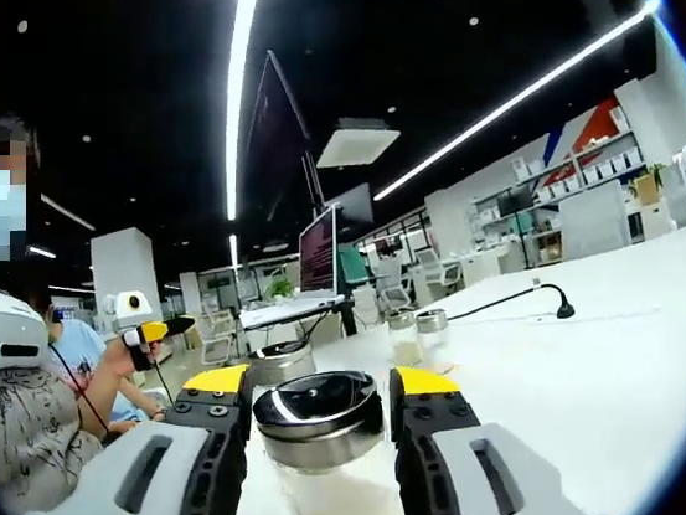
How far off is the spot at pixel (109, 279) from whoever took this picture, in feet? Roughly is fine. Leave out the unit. 10
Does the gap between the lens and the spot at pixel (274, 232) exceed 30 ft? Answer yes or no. no
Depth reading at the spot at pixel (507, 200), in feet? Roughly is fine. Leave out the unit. 11
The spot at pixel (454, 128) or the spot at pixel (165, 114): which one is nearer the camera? spot at pixel (165, 114)
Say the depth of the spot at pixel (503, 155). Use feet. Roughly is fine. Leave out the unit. 15
